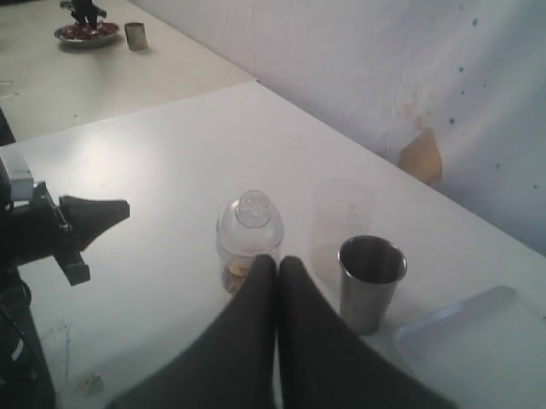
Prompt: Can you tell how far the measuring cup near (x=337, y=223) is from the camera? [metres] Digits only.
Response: 0.808

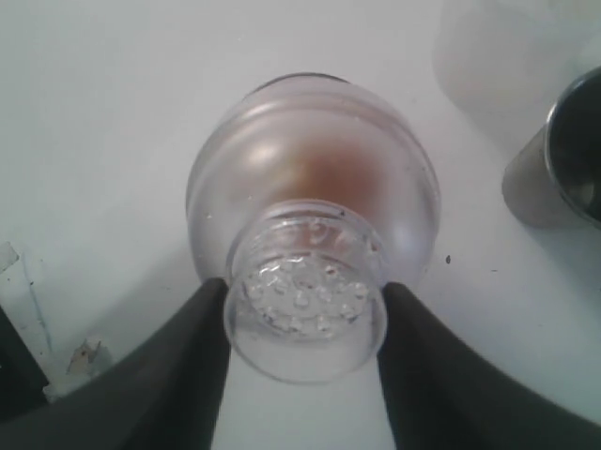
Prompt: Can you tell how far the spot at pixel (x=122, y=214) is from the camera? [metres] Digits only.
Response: 0.375

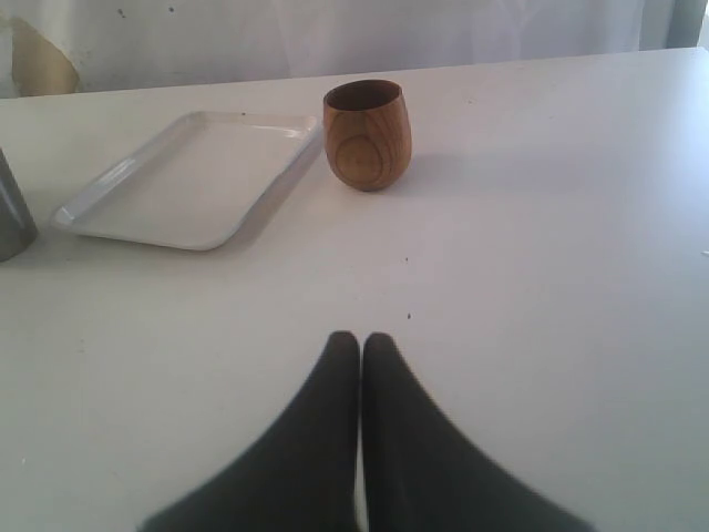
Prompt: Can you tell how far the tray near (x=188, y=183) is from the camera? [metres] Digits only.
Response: 0.538

